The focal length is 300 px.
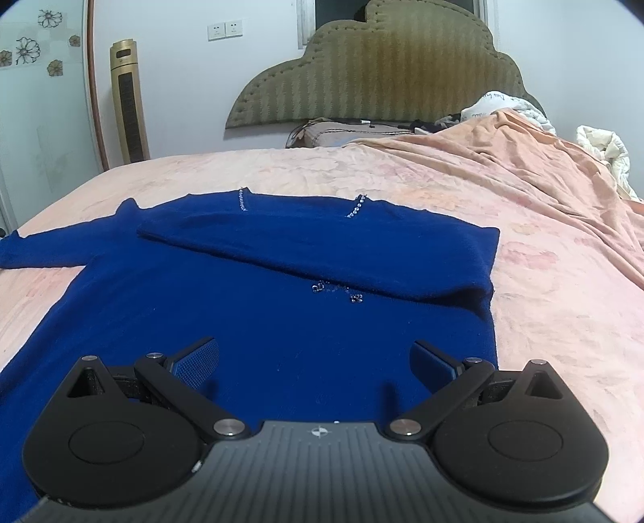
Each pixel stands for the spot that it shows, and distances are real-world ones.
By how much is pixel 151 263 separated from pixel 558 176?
764mm

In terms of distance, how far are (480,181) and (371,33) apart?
4.037ft

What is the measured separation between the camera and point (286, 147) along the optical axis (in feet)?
4.703

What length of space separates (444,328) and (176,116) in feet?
5.156

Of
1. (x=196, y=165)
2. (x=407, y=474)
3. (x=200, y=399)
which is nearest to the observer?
(x=407, y=474)

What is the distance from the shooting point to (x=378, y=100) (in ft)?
4.463

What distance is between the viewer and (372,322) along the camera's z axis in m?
0.222

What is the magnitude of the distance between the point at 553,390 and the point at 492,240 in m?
0.275

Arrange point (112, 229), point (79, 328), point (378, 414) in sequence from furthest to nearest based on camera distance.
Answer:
1. point (112, 229)
2. point (79, 328)
3. point (378, 414)

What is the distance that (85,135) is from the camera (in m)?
1.083

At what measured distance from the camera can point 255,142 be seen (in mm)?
1427

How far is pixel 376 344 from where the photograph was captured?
0.203 metres

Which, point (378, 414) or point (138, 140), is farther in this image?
point (138, 140)

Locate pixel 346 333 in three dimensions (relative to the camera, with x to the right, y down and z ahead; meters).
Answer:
(0.021, 0.047, 0.213)

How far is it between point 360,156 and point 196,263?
482 millimetres

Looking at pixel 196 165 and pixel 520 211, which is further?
pixel 196 165

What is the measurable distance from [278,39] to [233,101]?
40.3 cm

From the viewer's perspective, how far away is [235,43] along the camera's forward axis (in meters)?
1.121

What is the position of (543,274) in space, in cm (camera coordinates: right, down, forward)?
(24.6, 0.6, 25.9)

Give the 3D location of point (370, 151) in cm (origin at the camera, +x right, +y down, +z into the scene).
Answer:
(12.4, -27.7, 65.9)

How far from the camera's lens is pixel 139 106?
3.364 feet

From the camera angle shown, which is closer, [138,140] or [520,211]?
[520,211]

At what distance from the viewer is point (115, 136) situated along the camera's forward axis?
48.58 inches
